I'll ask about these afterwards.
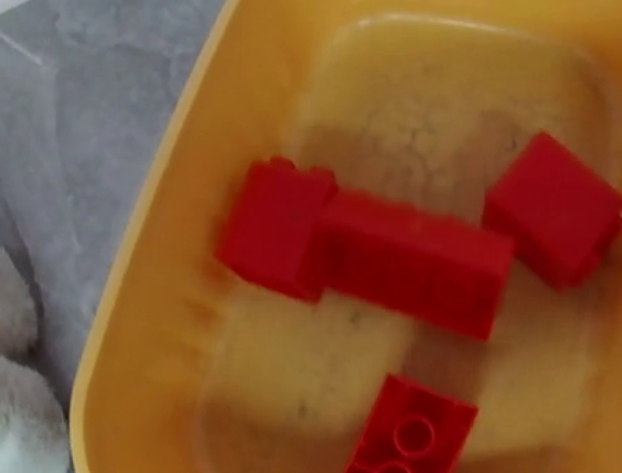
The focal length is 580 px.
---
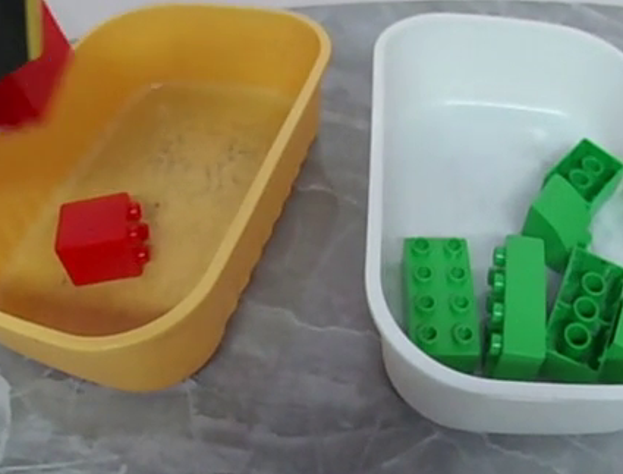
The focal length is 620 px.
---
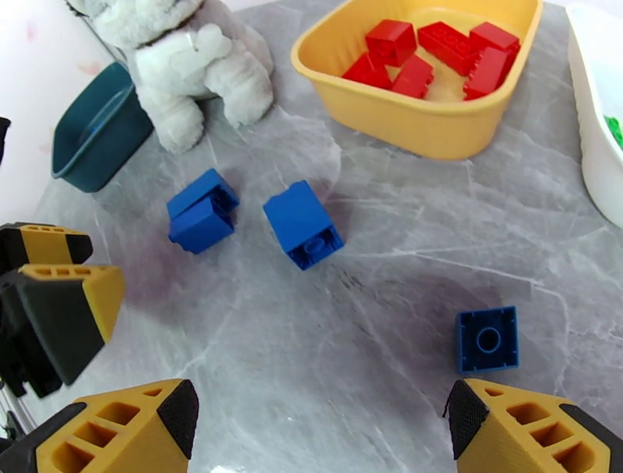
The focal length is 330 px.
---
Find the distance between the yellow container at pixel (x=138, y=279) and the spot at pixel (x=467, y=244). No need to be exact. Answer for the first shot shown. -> About 0.10 meters.
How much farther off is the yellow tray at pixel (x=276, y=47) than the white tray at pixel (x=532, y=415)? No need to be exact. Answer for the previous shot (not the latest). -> About 0.16 meters.
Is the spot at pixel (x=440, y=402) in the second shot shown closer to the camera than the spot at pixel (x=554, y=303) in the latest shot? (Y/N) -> N.
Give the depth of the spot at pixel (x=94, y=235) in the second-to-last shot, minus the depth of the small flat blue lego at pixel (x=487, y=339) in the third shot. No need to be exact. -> 0.15 meters.
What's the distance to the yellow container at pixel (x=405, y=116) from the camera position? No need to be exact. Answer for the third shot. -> About 0.18 meters.
